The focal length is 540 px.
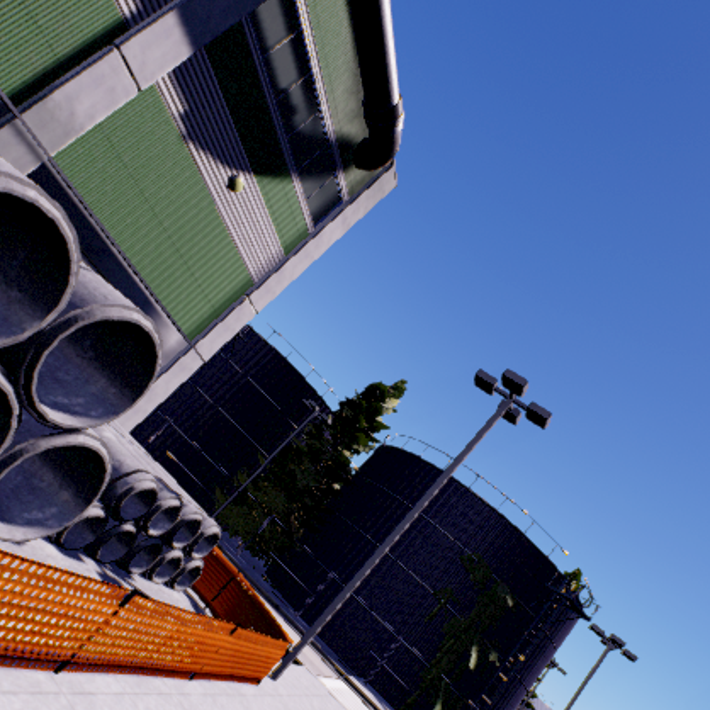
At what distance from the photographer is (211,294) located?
17545 millimetres

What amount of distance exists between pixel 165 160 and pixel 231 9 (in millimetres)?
3700

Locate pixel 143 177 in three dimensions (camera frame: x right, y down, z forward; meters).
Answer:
(-5.19, -4.27, 13.99)

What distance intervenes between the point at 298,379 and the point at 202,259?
25.6 metres

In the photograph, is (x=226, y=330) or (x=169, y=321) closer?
(x=169, y=321)

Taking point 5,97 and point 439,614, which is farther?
point 439,614

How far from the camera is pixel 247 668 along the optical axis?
32.8ft

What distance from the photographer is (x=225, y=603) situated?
13579 mm

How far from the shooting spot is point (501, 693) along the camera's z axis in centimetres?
2976

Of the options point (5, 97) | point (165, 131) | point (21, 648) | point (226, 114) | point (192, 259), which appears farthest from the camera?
point (192, 259)

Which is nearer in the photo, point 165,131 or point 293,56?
point 165,131

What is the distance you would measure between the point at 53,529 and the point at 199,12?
11.3 metres

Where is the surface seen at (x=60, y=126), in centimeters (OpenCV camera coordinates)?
(-607, -463, 1187)

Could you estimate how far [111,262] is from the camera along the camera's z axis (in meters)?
14.4

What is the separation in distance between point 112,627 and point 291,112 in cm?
1470

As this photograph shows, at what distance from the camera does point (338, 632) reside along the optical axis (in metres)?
29.1

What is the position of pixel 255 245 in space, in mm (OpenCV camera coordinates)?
(-3172, -3403, 17951)

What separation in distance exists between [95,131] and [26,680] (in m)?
11.3

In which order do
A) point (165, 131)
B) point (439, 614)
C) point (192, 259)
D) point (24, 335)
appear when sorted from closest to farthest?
point (24, 335), point (165, 131), point (192, 259), point (439, 614)

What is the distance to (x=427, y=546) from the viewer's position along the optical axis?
3094 centimetres

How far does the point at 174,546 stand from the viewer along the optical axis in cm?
1200

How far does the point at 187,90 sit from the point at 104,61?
2212 mm

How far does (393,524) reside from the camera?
106 ft
